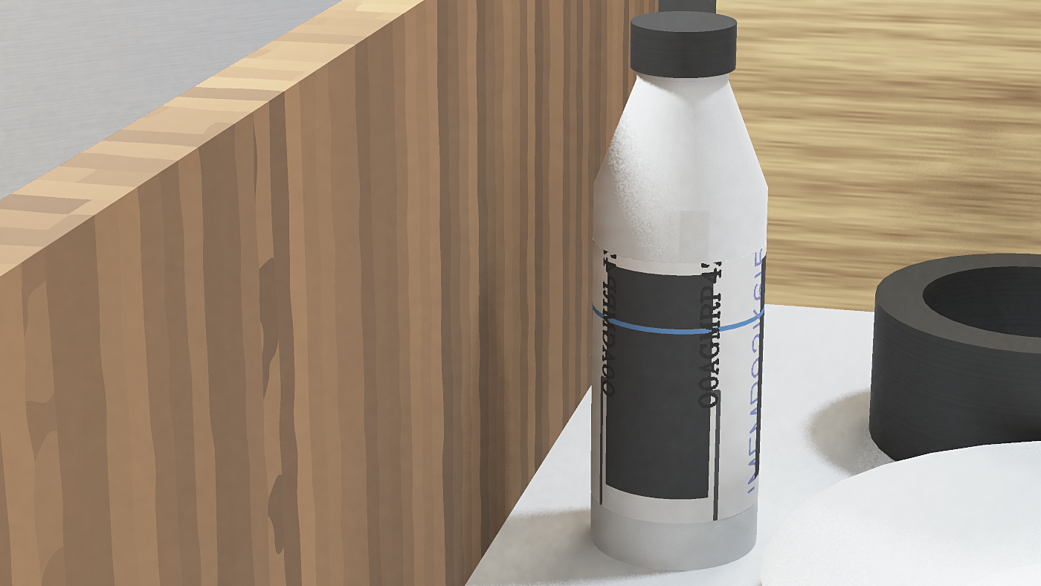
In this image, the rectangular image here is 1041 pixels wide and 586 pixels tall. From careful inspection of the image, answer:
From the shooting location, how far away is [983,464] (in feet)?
2.28

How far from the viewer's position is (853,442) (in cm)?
76.8

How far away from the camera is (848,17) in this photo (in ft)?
3.76

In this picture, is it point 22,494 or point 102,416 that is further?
point 102,416

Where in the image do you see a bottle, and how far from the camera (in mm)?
(678,307), 646 mm

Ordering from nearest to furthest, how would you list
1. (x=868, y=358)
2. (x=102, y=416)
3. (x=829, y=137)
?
(x=102, y=416) < (x=868, y=358) < (x=829, y=137)

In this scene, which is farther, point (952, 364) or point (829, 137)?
point (829, 137)

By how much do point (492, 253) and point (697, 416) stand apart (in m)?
0.08

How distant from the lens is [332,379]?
528 millimetres

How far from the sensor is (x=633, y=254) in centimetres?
64.6

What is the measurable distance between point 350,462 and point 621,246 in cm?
13.5

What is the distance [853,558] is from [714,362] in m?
0.07

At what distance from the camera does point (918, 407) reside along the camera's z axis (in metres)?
0.74

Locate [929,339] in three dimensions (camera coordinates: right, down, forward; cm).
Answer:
(13.0, 1.5, 72.7)

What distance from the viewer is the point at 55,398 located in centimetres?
38.2

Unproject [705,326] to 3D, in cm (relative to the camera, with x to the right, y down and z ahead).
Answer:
(5.2, 1.0, 64.9)

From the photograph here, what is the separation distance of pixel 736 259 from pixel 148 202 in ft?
0.87

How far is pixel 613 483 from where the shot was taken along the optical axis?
2.206ft
